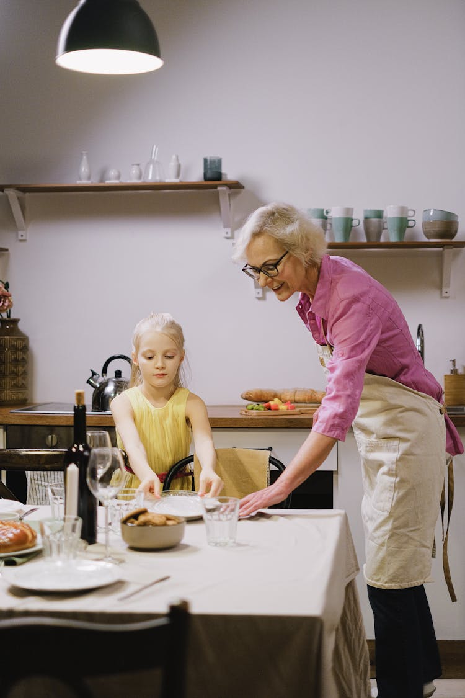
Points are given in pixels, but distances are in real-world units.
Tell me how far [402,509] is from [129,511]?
74cm

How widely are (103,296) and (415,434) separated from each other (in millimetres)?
1907

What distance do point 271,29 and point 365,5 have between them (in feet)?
1.34

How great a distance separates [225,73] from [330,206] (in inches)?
29.2

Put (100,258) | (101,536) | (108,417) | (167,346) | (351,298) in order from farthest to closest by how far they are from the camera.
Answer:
1. (100,258)
2. (108,417)
3. (167,346)
4. (351,298)
5. (101,536)

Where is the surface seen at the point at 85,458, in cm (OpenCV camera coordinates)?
(-29, 22, 160)

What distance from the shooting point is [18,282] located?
364 centimetres

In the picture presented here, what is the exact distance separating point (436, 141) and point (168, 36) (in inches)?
49.1

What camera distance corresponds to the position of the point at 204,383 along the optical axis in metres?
3.50

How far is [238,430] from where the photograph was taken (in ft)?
9.89

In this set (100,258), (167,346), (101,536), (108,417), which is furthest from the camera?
(100,258)

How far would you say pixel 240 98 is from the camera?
11.4 ft

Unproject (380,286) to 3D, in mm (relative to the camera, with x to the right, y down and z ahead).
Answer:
(383, -161, 2080)

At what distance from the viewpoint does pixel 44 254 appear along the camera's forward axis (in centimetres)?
362

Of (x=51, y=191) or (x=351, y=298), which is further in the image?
(x=51, y=191)

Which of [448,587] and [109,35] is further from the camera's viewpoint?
[448,587]

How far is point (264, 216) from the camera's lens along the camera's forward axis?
1.98m

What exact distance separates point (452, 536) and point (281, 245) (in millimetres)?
1503

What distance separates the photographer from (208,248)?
352 cm

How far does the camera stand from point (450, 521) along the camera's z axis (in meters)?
2.94

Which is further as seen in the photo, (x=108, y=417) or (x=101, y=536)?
(x=108, y=417)

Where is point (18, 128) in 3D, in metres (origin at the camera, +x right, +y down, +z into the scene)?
(-0.96, -1.00, 3.62)

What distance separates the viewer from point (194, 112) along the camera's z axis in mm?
3498
